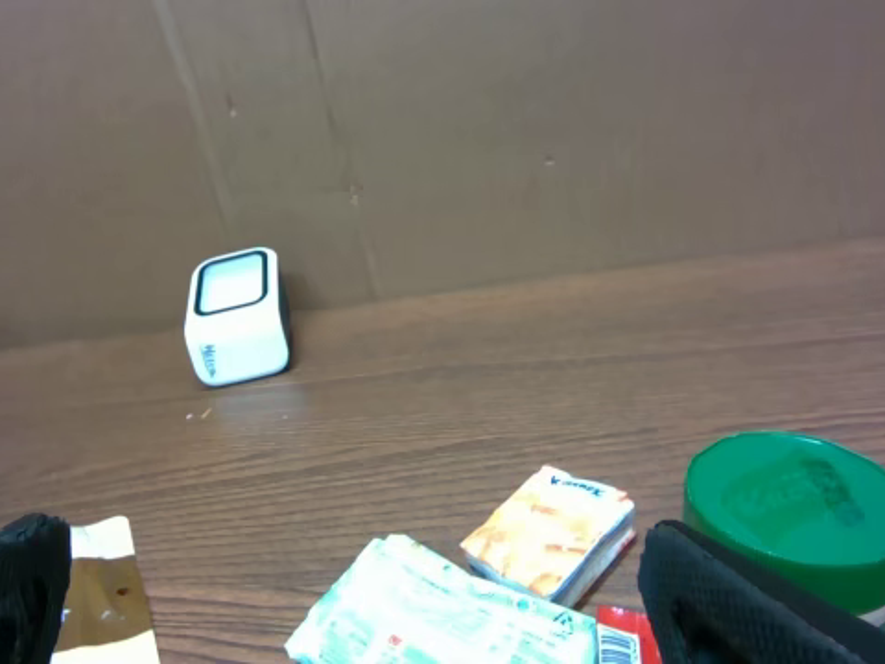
Left or right: which way must the jaws travel to line up with the brown-and-cream snack packet near (107,629)?
Horizontally, the brown-and-cream snack packet near (107,629) is offset from the gripper to the left.
Camera frame question: should the TCP go up or down to point at the brown-and-cream snack packet near (107,629)?
From the wrist cam's viewpoint, getting the tool on the brown-and-cream snack packet near (107,629) means going down.
Along the viewing direction, how far away is the brown-and-cream snack packet near (107,629)?
Measured from the camera, the brown-and-cream snack packet near (107,629) is 32.0cm away.
